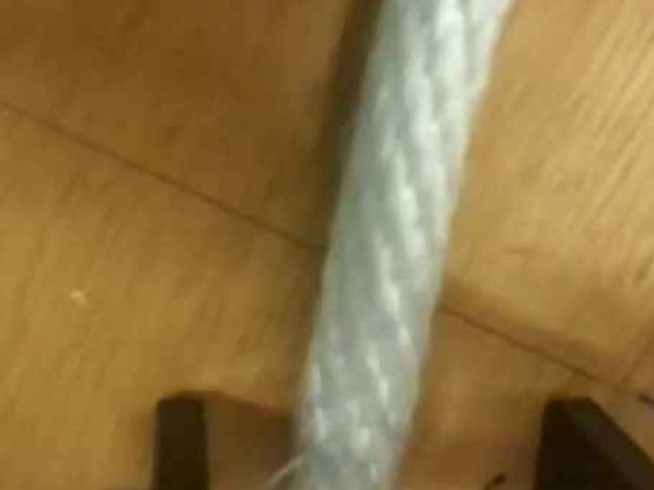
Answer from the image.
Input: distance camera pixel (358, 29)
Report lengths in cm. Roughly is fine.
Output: 15
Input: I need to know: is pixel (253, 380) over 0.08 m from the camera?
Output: yes
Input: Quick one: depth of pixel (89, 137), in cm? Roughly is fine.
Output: 15
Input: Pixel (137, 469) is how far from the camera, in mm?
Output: 167
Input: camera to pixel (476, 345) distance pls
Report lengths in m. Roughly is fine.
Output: 0.17
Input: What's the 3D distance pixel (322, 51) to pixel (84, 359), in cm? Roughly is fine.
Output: 6
